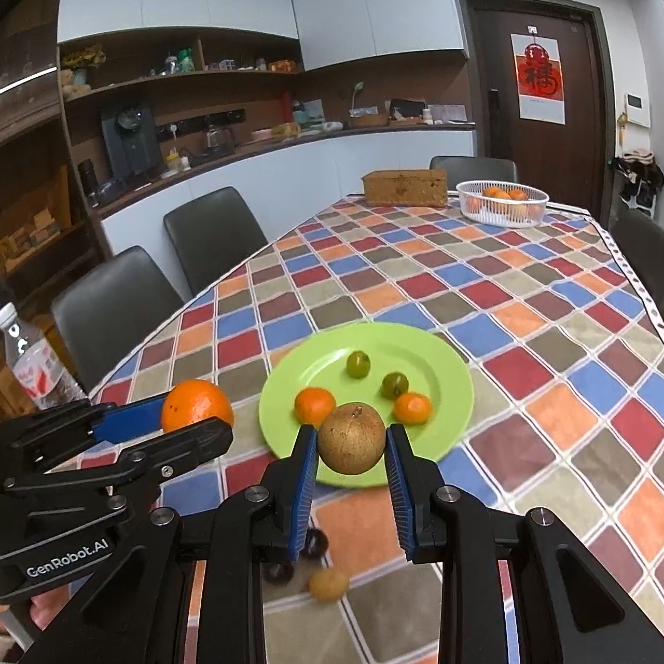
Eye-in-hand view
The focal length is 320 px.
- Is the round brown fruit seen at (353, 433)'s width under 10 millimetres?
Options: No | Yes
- No
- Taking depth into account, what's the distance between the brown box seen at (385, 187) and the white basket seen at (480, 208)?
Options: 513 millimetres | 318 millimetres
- 318 millimetres
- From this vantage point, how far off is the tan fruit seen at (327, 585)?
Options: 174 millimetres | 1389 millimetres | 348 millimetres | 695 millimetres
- 174 millimetres
